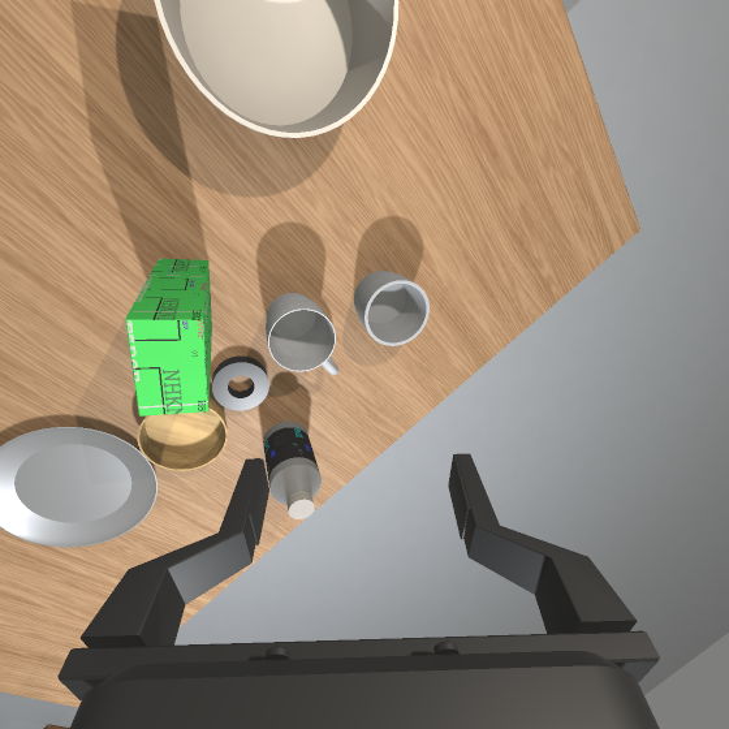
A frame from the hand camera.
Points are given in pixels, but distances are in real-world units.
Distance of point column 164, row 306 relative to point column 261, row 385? 223 millimetres
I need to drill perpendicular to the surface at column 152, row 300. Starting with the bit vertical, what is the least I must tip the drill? 90 deg
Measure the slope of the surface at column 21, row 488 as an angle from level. 1 deg
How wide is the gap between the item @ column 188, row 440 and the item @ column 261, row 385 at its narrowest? 5 millimetres
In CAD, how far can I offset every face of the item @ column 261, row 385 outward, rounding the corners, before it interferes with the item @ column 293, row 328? 40 millimetres
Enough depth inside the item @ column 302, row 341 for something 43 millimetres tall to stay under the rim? Yes
